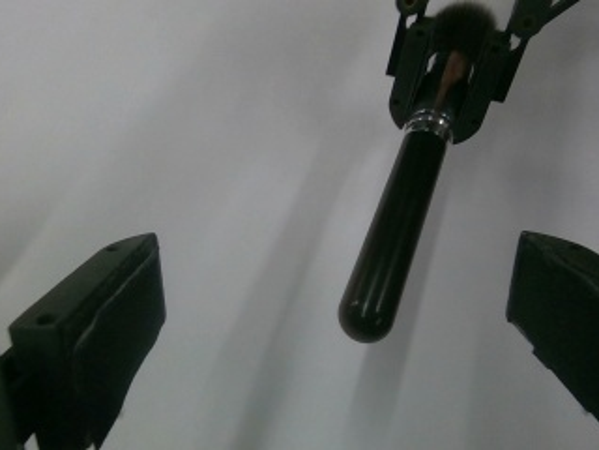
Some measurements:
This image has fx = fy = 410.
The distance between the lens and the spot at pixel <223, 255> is 198mm.
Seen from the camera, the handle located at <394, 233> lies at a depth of 125mm.
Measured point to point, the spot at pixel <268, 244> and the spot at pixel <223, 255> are 23mm apart.
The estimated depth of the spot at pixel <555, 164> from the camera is 230mm.
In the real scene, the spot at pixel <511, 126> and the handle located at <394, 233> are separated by 165mm, point to point.
